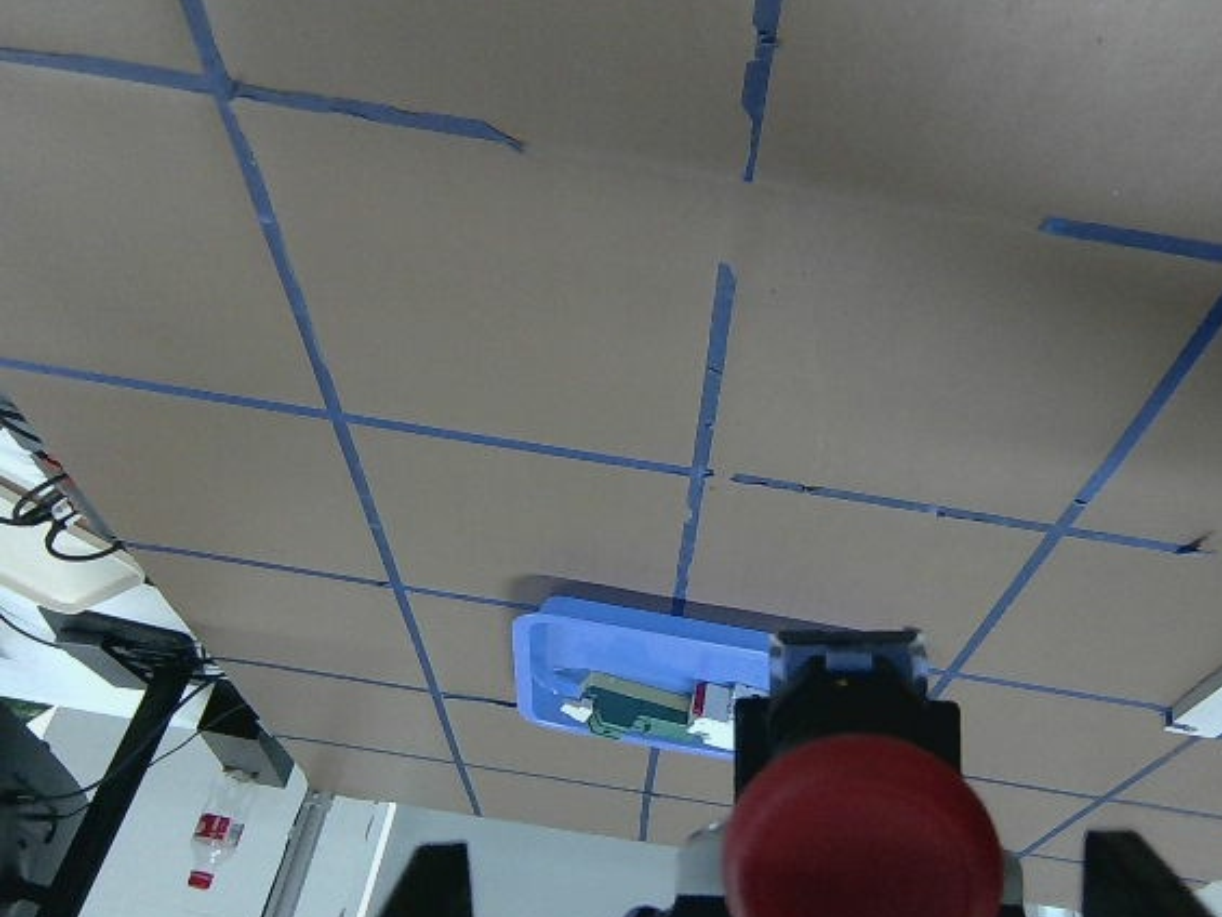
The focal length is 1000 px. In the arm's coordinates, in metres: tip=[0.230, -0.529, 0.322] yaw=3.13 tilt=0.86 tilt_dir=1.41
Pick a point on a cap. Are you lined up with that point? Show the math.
Cap: at (864, 844)
Where the gripper would land if it went straight down: above the picture
Error right in the picture ≈ 0.013 m
Error up in the picture ≈ 0.024 m (measured parallel to the ground, though from here the point appears below the landing spot)
Picture right, in the arm's axes = (cos(yaw), sin(yaw)) = (cos(3.13), sin(3.13)) = (-1.000, 0.012)
Picture up, in the arm's axes = (-sin(yaw), cos(yaw)) = (-0.012, -1.000)
Move = error right × picture right + error up × picture up = 0.013 × (-1.000, 0.012) + 0.024 × (-0.012, -1.000) = (-0.013, -0.024) m
Goal = tip + move = (0.230, -0.529) + (-0.013, -0.024) = (0.217, -0.553) m
Length of the move = √((-0.013)² + (-0.024)²) = 0.027 m
Lined up (within 0.02 m)? 0.027 ≥ 0.02, so no
